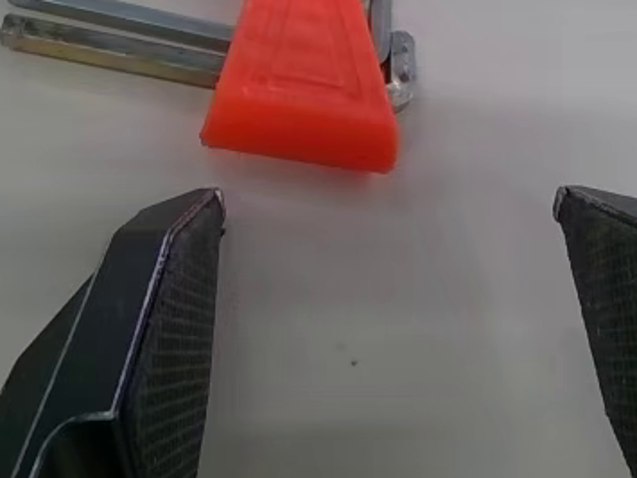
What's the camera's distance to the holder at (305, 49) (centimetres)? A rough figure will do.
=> Estimated at 11 centimetres.
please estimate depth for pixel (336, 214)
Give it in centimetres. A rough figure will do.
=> Depth: 11 centimetres.
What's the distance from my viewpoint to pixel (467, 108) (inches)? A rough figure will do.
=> Roughly 5 inches from the viewpoint.
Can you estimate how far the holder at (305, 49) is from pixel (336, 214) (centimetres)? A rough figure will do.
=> ~3 centimetres
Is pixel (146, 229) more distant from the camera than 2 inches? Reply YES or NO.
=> YES
